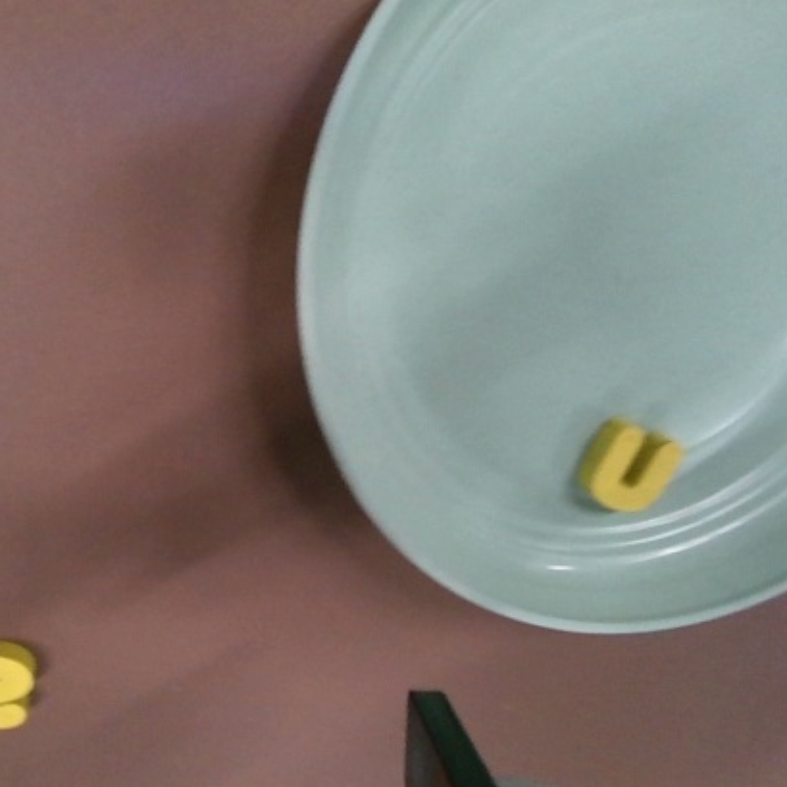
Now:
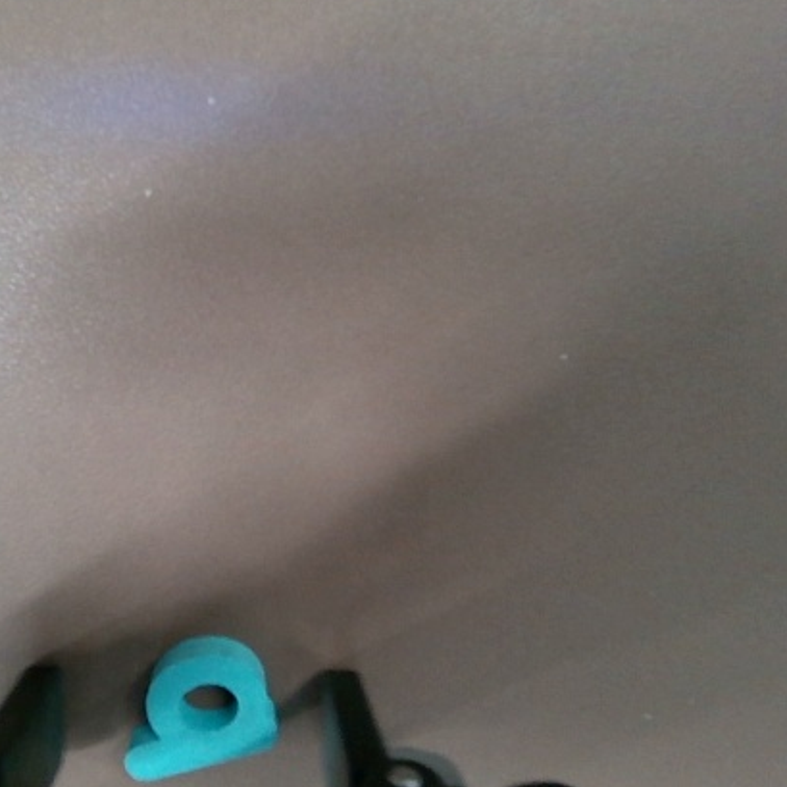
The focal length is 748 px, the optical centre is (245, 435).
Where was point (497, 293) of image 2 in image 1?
out of view
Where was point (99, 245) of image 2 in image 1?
out of view
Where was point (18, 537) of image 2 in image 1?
out of view
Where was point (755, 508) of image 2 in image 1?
[73, 560]
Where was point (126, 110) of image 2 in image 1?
out of view
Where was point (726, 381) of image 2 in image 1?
[32, 477]
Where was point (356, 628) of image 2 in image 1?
out of view
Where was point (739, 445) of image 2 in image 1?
[52, 518]
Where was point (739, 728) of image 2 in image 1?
[97, 704]
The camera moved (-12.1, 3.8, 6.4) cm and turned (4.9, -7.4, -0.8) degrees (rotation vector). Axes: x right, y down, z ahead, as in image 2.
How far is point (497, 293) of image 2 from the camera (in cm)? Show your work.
In image 1: out of view, so can't triangulate
Estimated depth ~ 13.5 cm
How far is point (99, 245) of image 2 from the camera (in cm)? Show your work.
In image 1: out of view, so can't triangulate
Estimated depth ~ 13.3 cm
